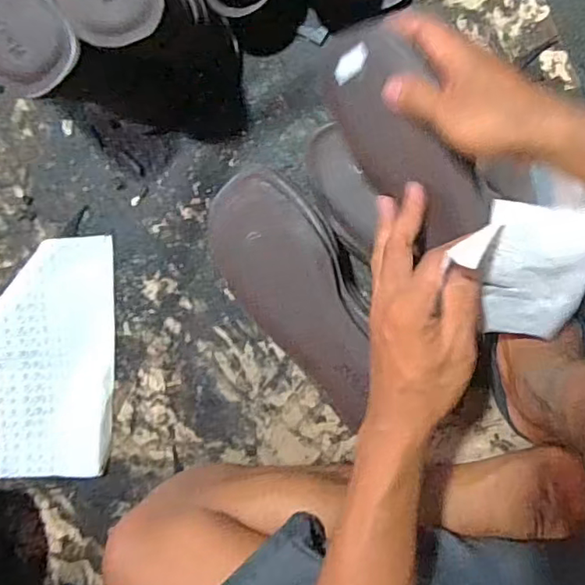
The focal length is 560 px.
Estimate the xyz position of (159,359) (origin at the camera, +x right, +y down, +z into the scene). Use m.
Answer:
(-0.124, 0.061, 0.606)

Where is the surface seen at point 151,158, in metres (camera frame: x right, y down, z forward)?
(-0.134, -0.138, 0.578)

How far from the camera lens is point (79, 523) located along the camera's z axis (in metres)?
0.66

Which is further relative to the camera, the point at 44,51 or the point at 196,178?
the point at 196,178

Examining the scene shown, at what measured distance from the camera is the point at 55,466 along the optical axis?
0.64 meters

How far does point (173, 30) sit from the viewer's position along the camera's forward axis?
1.747 feet

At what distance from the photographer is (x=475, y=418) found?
1.834 feet

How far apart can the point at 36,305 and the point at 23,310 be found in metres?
0.01

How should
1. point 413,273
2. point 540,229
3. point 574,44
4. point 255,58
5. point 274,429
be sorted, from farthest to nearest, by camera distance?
1. point 274,429
2. point 255,58
3. point 574,44
4. point 413,273
5. point 540,229

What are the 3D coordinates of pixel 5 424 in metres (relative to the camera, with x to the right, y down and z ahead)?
(-0.273, 0.122, 0.639)

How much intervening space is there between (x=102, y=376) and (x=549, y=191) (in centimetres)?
46.8

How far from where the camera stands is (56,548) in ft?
2.17

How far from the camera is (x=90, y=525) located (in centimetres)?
65.3

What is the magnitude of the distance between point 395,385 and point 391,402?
1.2 centimetres

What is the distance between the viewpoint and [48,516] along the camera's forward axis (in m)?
0.66

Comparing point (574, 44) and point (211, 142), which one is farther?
point (211, 142)

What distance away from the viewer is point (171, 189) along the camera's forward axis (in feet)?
1.90

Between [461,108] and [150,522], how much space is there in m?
0.40

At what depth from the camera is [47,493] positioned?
0.66 m

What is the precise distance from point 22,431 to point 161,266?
214 millimetres

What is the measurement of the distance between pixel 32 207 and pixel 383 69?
403 millimetres

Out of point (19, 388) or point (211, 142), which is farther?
point (19, 388)

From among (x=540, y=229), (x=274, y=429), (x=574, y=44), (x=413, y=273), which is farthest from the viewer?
(x=274, y=429)
